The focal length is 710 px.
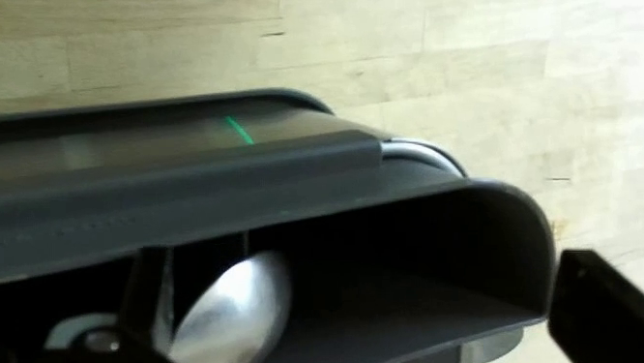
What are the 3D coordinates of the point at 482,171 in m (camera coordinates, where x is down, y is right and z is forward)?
(-0.005, 0.092, 0.432)

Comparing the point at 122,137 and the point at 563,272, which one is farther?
the point at 122,137

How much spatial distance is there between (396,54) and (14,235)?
0.25 m

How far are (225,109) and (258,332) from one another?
3.86 inches

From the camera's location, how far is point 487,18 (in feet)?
1.31

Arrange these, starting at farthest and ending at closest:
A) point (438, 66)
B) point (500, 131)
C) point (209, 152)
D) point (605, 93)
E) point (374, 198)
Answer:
point (605, 93)
point (500, 131)
point (438, 66)
point (209, 152)
point (374, 198)

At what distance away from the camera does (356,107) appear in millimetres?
366

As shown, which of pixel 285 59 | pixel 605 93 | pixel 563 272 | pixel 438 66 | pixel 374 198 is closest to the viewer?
pixel 563 272

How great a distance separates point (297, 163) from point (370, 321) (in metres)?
0.06

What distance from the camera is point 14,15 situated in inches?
10.30

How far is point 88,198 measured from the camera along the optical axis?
174 mm

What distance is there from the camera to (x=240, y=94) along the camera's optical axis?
273mm

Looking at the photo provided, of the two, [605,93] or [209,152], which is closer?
[209,152]

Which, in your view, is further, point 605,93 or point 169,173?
point 605,93

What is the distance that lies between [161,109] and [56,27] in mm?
63

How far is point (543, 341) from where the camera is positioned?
510 mm

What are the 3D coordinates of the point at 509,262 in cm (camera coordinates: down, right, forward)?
(2.6, 5.9, 23.6)

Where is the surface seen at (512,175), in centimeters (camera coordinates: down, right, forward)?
(-0.3, 11.3, 44.7)

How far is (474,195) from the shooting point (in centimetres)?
21.9

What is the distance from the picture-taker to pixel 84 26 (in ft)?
0.91

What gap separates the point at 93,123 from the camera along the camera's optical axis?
0.770 ft

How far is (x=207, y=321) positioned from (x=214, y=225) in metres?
0.03

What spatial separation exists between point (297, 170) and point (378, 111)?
0.584ft
